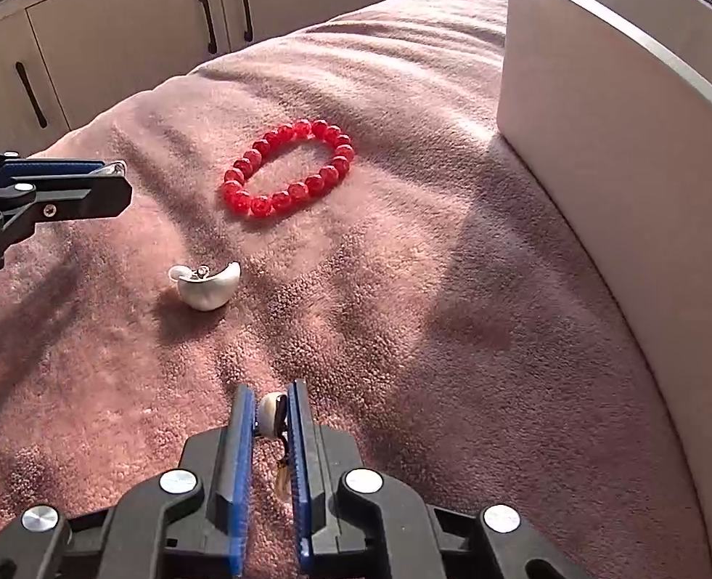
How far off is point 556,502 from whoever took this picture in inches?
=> roughly 4.8 inches
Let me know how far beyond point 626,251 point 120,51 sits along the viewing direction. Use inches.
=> roughly 18.3 inches
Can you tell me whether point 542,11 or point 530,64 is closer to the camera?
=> point 542,11
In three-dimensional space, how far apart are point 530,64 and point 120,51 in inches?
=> roughly 28.4 inches
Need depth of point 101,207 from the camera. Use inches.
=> roughly 6.3 inches
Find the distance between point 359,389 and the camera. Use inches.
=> roughly 5.8 inches
